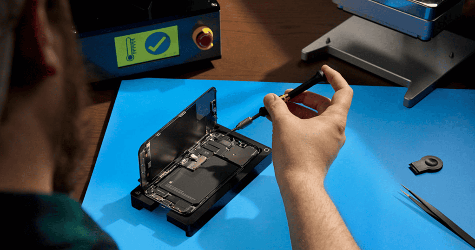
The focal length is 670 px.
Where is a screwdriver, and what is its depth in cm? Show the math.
Pixel: (284, 98)
Opposite edges: (222, 136), (323, 74)
Apparent size = sqrt((323 - 222)^2 + (136 - 74)^2) = 119 px
Real size: about 14.5 cm
Distance = focal length * real size / apparent size = 670 * 14.5 / 119 = 81.6 cm
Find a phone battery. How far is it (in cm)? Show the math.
Pixel: (197, 180)
Opposite edges: (166, 190), (235, 166)
Apparent size = sqrt((235 - 166)^2 + (190 - 166)^2) = 73 px
Real size: about 8.6 cm
Distance = focal length * real size / apparent size = 670 * 8.6 / 73 = 78.9 cm
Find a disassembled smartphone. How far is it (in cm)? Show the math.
Pixel: (196, 166)
Opposite edges: (137, 208), (237, 133)
Apparent size = sqrt((237 - 137)^2 + (208 - 133)^2) = 125 px
Real size: about 14.7 cm
Distance = focal length * real size / apparent size = 670 * 14.7 / 125 = 78.8 cm
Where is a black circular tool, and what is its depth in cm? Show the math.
Pixel: (426, 165)
Opposite edges: (409, 168), (443, 162)
Apparent size = sqrt((443 - 409)^2 + (168 - 162)^2) = 35 px
Real size: about 4.2 cm
Distance = focal length * real size / apparent size = 670 * 4.2 / 35 = 80.4 cm
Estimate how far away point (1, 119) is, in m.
0.442
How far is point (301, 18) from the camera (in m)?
1.082
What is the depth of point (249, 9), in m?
1.100
